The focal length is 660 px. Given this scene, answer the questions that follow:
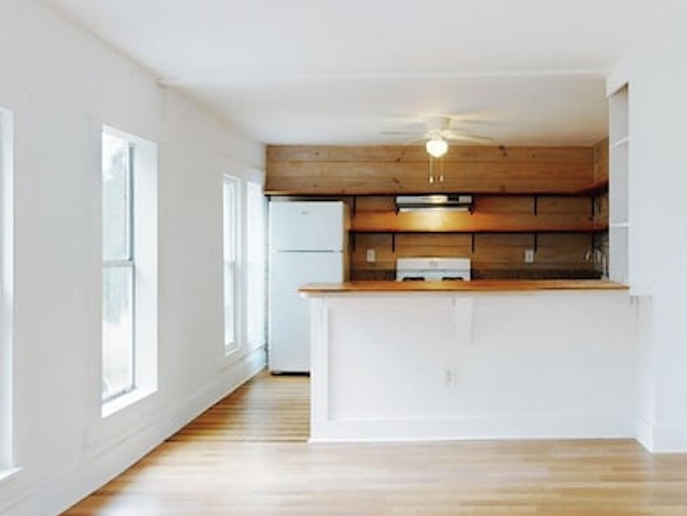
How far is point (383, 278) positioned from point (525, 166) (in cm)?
192

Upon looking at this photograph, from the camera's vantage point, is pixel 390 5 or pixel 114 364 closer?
pixel 390 5

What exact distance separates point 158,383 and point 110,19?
220 cm

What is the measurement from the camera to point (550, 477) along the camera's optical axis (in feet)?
11.4

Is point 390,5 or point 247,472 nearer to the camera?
point 390,5

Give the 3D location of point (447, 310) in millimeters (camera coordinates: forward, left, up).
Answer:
(4243, -680, -339)

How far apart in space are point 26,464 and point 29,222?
1041 millimetres

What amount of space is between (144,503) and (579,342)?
2.68 meters

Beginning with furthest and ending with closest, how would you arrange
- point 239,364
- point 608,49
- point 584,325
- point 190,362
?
point 239,364, point 190,362, point 584,325, point 608,49

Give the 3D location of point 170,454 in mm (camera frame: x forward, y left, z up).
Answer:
(4111, 1022, -1171)

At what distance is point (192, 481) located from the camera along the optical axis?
365 centimetres

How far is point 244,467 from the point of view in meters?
3.83

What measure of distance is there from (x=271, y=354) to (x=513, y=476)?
3398 millimetres

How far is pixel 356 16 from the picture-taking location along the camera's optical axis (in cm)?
306

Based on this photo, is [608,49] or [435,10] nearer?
[435,10]

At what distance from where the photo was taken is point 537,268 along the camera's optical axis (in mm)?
6874

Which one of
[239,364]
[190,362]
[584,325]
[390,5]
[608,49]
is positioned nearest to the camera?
[390,5]

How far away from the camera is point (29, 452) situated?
305cm

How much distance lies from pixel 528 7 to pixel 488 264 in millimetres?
4320

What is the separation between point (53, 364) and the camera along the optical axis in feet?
10.5

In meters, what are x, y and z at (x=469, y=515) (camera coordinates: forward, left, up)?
(3.05, -0.59, -1.19)

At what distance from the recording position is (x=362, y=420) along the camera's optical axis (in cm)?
428

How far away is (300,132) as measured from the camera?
6198mm
